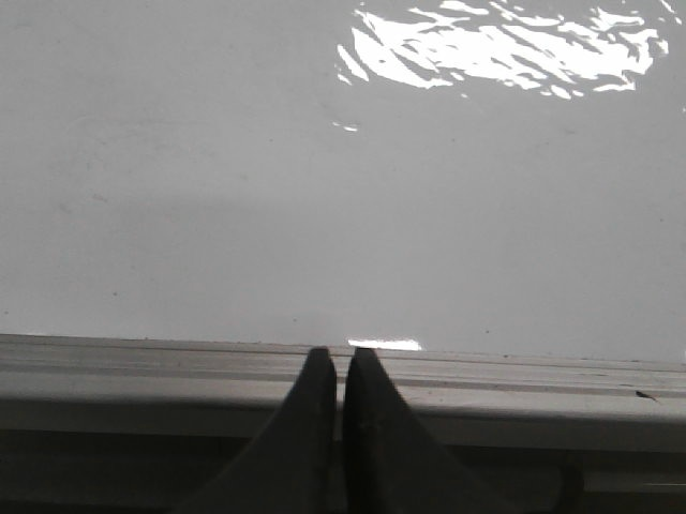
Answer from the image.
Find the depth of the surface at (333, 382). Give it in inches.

Around 3.8 inches

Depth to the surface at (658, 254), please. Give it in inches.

Around 6.9 inches

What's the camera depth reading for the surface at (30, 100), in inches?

Around 6.8 inches

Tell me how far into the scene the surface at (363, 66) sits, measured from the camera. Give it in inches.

Around 7.1 inches

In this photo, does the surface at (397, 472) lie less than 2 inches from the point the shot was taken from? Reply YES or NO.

NO

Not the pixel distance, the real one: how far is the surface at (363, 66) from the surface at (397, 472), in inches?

Around 5.6 inches

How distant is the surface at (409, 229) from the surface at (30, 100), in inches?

Around 5.1 inches

